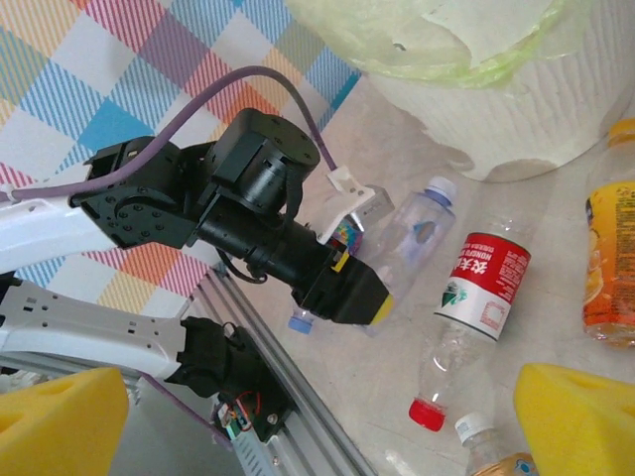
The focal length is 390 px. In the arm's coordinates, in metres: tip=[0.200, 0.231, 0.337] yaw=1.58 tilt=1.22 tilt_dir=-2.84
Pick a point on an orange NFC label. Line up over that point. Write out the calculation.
Orange NFC label: pixel (609, 292)
Spot straight below the gripper: below the picture
Gap right in the picture ≈ 0.072 m
Gap up in the picture ≈ 0.116 m
Picture right, in the arm's axes = (cos(yaw), sin(yaw)) = (cos(1.58), sin(1.58)) = (-0.009, 1.000)
Picture up, in the arm's axes = (-sin(yaw), cos(yaw)) = (-1.000, -0.009)
Move = gap right × picture right + gap up × picture up = 0.072 × (-0.009, 1.000) + 0.116 × (-1.000, -0.009) = (-0.117, 0.071) m
Goal = tip + move = (0.200, 0.231) + (-0.117, 0.071) = (0.083, 0.302) m
Distance to move = √((-0.117)² + 0.071²) = 0.137 m
Already lined up (within 0.02 m)? 0.137 ≥ 0.02, so no
